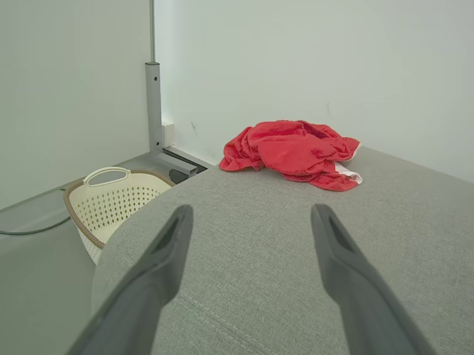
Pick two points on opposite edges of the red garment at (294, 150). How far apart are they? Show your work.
Physical span: about 17.4 cm
Edge pixels: (232, 139), (344, 160)
Span in pixels = sqrt((344 - 232)^2 + (160 - 139)^2) = 114 px
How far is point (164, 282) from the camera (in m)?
0.081
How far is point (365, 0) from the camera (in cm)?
62.4
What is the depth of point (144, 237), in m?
0.329
